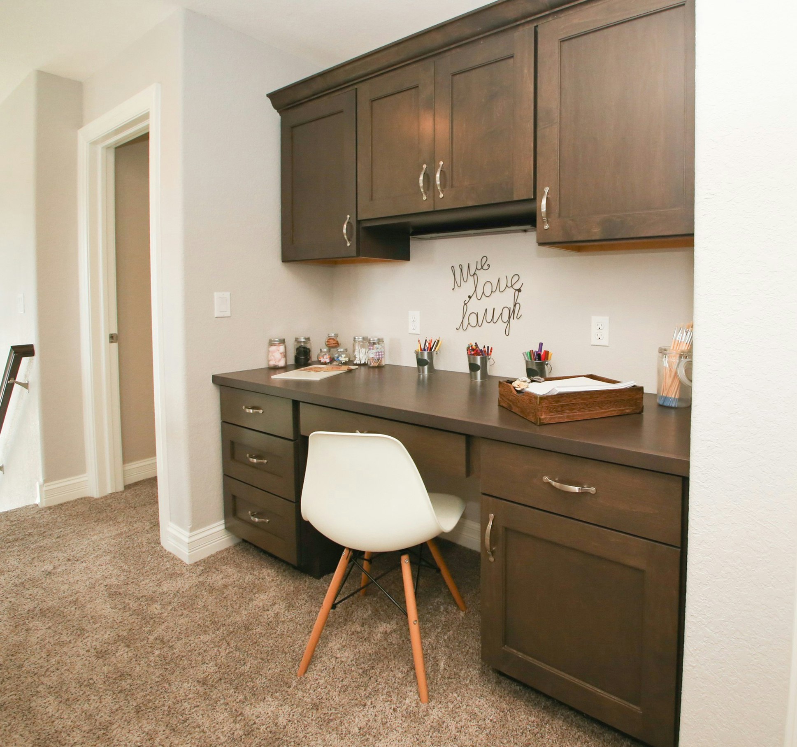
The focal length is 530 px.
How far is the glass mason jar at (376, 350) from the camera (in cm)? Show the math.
Edge pixels: (376, 337), (376, 366)
True size ~ 14.2 cm
Size in the image = 366 - 337 = 29 px
Depth = focal length * true size / size in the image = 530 * 14.2 / 29 = 259.5 cm
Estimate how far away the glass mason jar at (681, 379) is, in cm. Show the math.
Edge pixels: (668, 347), (668, 407)
True size ~ 18.0 cm
Size in the image = 407 - 347 = 60 px
Depth = focal length * true size / size in the image = 530 * 18.0 / 60 = 159.0 cm
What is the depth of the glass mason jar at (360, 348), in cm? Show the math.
Edge pixels: (361, 335), (360, 365)
True size ~ 14.4 cm
Size in the image = sqrt((361 - 360)**2 + (365 - 335)**2) = 30 px
Depth = focal length * true size / size in the image = 530 * 14.4 / 30 = 254.4 cm
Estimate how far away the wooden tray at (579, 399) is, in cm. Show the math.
Edge pixels: (499, 404), (643, 393)
True size ~ 39.5 cm
Size in the image = sqrt((643 - 499)**2 + (404 - 393)**2) = 144 px
Depth = focal length * true size / size in the image = 530 * 39.5 / 144 = 145.4 cm
